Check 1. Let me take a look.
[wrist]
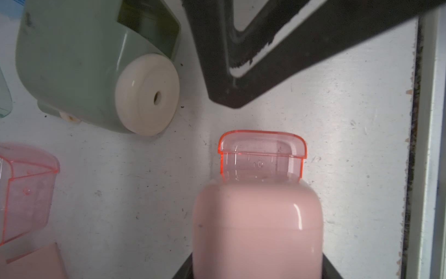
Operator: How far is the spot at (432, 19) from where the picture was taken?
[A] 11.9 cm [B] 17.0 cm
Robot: [A]
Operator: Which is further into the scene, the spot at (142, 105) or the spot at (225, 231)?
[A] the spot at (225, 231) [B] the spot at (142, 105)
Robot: [B]
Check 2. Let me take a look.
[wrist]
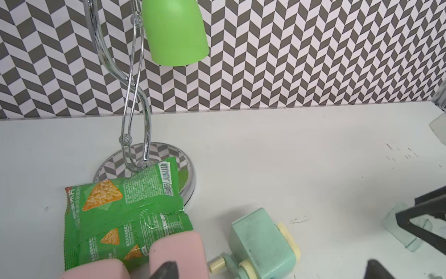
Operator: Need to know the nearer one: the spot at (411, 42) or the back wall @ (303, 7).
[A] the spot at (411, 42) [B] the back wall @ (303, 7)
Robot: [B]
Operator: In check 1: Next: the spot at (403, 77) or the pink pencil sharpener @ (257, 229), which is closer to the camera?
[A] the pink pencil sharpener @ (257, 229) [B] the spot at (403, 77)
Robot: [A]
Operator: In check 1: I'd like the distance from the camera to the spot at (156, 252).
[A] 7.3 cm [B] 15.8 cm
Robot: [B]
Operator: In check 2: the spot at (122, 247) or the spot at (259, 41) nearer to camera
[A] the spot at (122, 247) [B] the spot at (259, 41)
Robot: [A]
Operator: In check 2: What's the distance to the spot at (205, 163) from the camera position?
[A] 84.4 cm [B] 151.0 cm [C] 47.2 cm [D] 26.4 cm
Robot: [C]
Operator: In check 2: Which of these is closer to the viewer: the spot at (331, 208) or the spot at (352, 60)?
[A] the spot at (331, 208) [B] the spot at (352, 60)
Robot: [A]
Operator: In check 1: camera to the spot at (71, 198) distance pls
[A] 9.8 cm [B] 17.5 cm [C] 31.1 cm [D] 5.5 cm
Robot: [B]
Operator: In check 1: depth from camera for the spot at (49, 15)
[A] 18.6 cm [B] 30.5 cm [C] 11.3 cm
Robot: [C]
